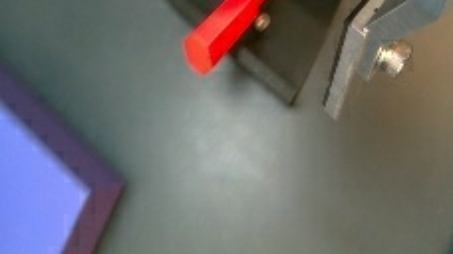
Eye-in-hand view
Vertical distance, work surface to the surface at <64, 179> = 5 cm.
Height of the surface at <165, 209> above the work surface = 0 cm.
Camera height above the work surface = 26 cm.
